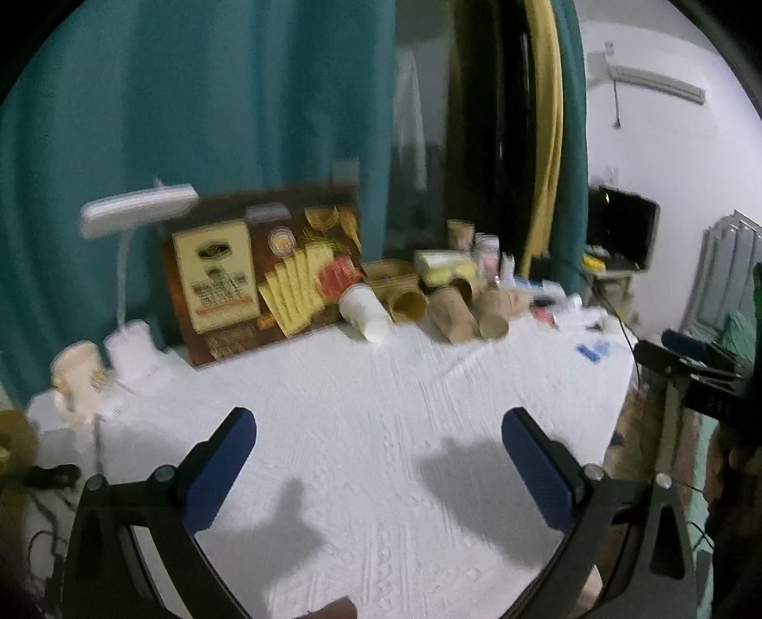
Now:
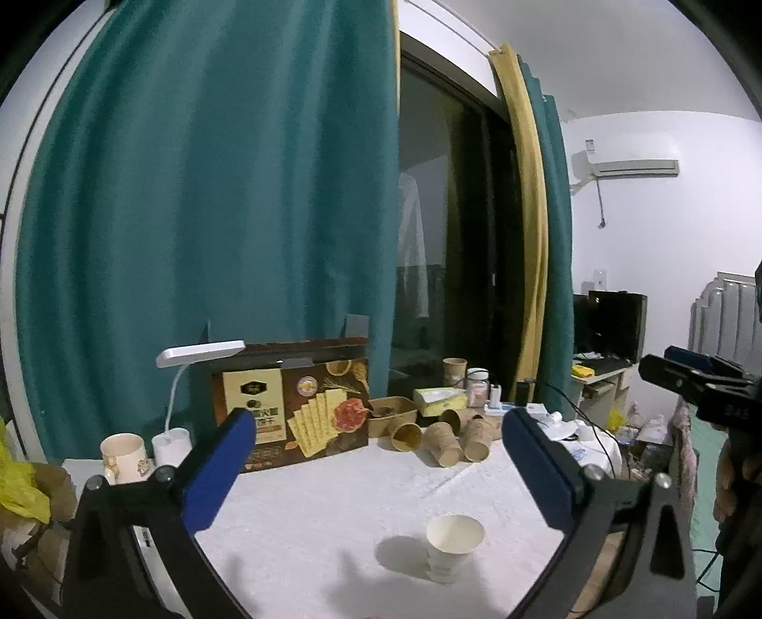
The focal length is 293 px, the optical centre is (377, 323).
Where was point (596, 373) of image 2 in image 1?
[607, 267]
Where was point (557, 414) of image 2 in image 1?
[577, 298]
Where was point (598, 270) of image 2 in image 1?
[610, 168]
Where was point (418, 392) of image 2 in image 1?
[420, 253]
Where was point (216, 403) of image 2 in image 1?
[169, 277]
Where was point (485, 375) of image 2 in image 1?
[495, 243]
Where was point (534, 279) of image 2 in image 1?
[547, 154]
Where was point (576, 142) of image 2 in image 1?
[595, 41]
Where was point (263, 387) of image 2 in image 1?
[225, 248]
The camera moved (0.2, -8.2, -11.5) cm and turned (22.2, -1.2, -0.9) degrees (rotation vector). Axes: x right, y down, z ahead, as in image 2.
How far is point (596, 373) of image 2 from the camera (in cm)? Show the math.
Same point in image 1: (607, 267)
Lens distortion: too large to triangulate
Depth by eye: about 117.9 cm
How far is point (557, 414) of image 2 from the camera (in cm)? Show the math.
Same point in image 1: (577, 298)
Lens distortion: too large to triangulate
Depth by eye: about 68.1 cm
